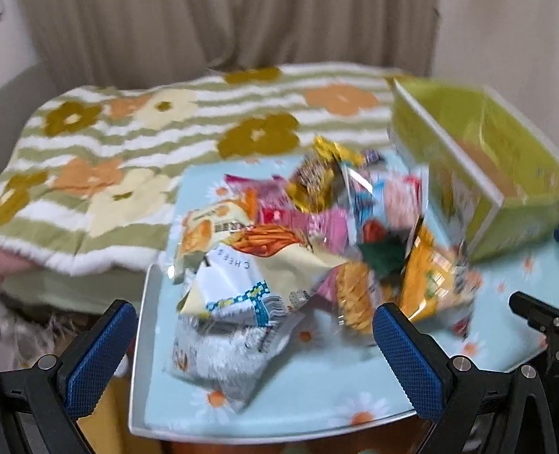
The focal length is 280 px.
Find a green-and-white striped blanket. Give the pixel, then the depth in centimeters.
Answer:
(147,127), 95.2 centimeters

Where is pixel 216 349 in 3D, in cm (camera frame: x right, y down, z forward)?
(-5.1, 10.1, 21.1)

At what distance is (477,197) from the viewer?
0.886 ft

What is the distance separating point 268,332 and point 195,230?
0.16m

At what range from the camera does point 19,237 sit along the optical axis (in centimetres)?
50.8

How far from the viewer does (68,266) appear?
55.2 centimetres

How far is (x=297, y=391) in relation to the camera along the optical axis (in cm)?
24.5

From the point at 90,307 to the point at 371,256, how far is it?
2.678ft

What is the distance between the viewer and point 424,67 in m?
1.26

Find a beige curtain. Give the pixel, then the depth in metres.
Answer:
(220, 5), 0.965 metres

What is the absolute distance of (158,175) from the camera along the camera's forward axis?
0.76 m

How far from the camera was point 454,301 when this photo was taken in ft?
0.76

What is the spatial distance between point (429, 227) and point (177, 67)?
1.50 m

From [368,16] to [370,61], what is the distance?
286 millimetres

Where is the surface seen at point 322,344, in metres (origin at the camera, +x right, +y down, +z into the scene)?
(0.048, 0.125, 0.280)

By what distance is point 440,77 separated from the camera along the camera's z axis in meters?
1.19

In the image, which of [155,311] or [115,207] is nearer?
[155,311]

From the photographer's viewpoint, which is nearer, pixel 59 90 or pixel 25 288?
pixel 25 288
